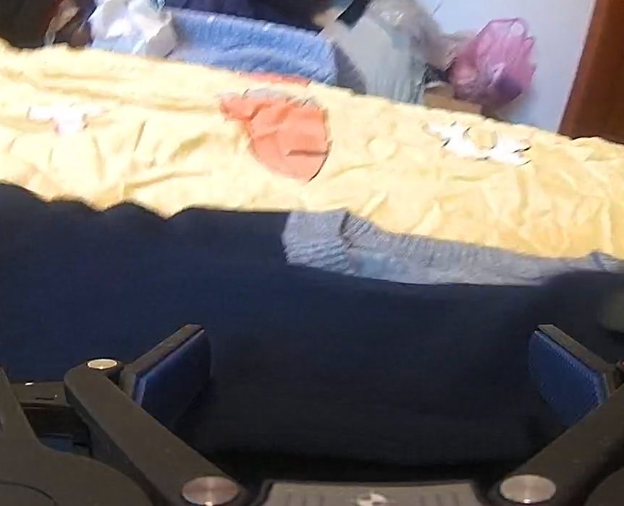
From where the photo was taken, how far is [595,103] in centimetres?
207.0

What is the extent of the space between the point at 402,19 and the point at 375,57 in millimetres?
170

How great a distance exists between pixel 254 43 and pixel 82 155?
0.493 meters

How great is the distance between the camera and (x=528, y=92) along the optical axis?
6.987ft

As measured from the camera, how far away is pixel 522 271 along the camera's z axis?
0.918 ft

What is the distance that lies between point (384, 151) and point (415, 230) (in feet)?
0.375

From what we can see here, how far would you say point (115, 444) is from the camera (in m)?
0.075

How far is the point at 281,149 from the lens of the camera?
37.3 centimetres

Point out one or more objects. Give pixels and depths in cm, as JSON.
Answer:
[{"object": "yellow bedspread", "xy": [558, 183], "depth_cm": 40.2}]

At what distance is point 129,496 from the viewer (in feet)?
0.200

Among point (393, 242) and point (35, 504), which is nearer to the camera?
point (35, 504)

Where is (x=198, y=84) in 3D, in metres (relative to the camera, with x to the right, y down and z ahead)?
(-0.109, -0.155, 0.486)

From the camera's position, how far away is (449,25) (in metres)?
2.062

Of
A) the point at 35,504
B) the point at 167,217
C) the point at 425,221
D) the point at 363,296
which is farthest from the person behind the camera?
the point at 425,221

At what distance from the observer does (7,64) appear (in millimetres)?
446

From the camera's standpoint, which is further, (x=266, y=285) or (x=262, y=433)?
(x=266, y=285)

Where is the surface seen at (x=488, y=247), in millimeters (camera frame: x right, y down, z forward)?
(100, -2, 300)

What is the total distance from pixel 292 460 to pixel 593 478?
0.088 m
